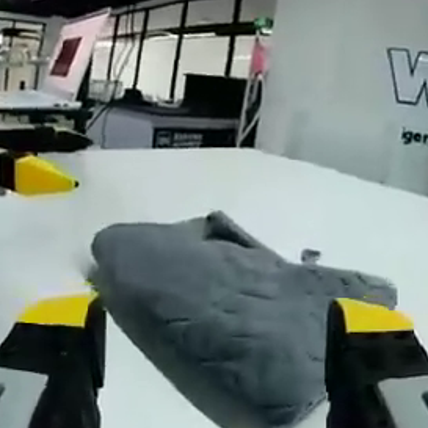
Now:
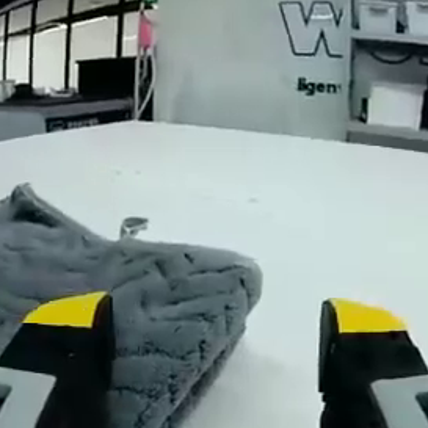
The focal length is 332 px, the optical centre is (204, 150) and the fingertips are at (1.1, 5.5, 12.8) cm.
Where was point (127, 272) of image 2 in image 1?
[321, 285]
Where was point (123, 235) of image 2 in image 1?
[304, 261]
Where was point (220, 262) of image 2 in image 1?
[379, 283]
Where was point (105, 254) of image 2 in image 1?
[297, 274]
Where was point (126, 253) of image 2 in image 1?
[317, 273]
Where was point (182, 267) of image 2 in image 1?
[359, 285]
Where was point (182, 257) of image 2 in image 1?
[357, 279]
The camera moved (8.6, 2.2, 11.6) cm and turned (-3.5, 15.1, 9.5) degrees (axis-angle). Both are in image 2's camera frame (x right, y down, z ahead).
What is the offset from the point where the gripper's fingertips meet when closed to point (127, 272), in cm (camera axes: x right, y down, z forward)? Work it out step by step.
Match in image 1: (321, 285)
Lens distortion: too large to triangulate
Depth by eye ≈ 16.2 cm
Right of the camera ≈ -4.0 cm
Down from the camera ≈ 6.4 cm
From the fingertips = (right, down, depth) − fingertips = (-4.0, 6.4, 16.2) − (1.1, 5.5, 12.8) = (-5.1, 0.9, 3.4) cm
Would the fingertips close on that exact spot? no
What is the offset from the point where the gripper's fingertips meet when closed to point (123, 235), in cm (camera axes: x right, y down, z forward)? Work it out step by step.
Match in image 1: (304, 261)
Lens distortion: too large to triangulate
Depth by eye ≈ 21.6 cm
Right of the camera ≈ -5.6 cm
Down from the camera ≈ 5.8 cm
From the fingertips = (right, down, depth) − fingertips = (-5.6, 5.8, 21.6) − (1.1, 5.5, 12.8) = (-6.7, 0.3, 8.8) cm
Would the fingertips close on that exact spot? no
